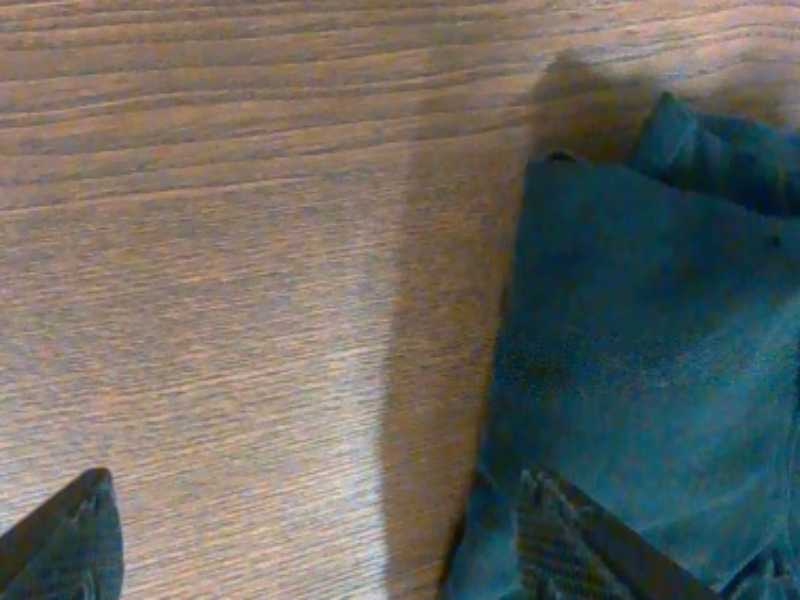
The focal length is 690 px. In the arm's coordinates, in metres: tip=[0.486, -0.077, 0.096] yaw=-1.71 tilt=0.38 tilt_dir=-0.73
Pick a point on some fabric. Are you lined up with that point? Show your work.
Fabric: pixel (750, 371)
Going straight down, the gripper lands at: (239, 326)
Gap right in the picture ~ 0.128 m
Gap up in the picture ~ -0.005 m
Picture right, in the arm's axes = (cos(yaw), sin(yaw)) = (cos(-1.71), sin(-1.71)) = (-0.139, -0.990)
Picture up, in the arm's axes = (-sin(yaw), cos(yaw)) = (0.990, -0.139)
Move = gap right * picture right + gap up * picture up = 0.128 * (-0.139, -0.990) + (-0.005) * (0.990, -0.139) = (-0.023, -0.126) m
New position = tip + move = (0.486, -0.077) + (-0.023, -0.126) = (0.463, -0.203) m
Distance to move = sqrt((-0.023)**2 + (-0.126)**2) = 0.128 m
Lined up (within 0.02 m)? 0.128 >= 0.02, so no
